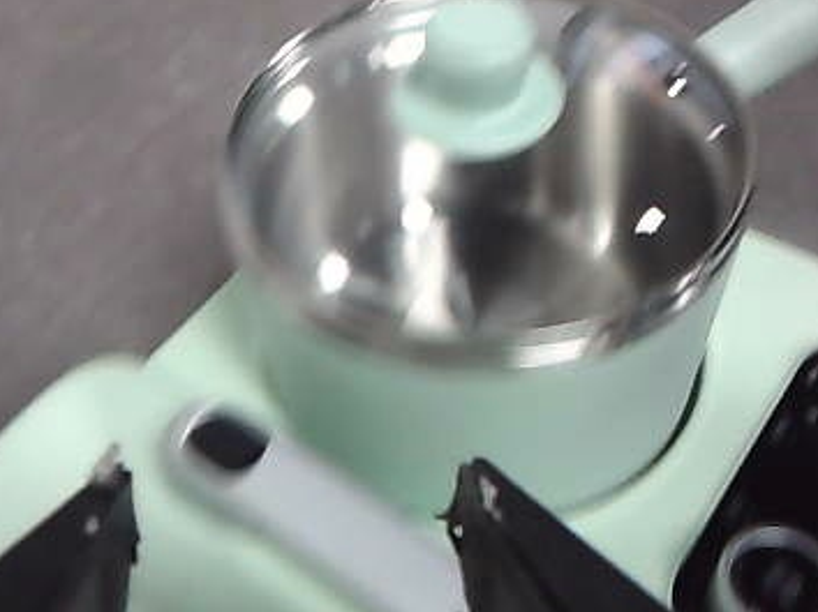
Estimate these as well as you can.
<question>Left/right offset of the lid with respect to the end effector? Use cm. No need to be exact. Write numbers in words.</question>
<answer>Right four centimetres</answer>
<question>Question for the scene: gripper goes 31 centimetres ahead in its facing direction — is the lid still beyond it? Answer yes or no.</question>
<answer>No</answer>
